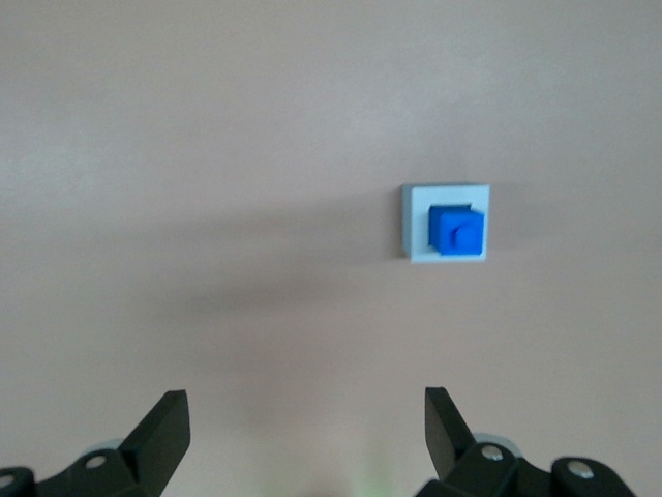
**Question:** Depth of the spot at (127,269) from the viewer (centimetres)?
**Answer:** Approx. 57.6 cm.

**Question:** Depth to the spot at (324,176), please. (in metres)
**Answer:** Approx. 0.546 m.

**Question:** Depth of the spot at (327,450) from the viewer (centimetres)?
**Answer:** Approx. 63.3 cm.

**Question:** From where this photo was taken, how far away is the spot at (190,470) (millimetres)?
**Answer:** Approx. 644 mm.

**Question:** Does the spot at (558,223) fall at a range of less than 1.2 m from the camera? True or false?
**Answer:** True.

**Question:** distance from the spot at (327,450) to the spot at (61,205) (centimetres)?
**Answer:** Approx. 54.1 cm.

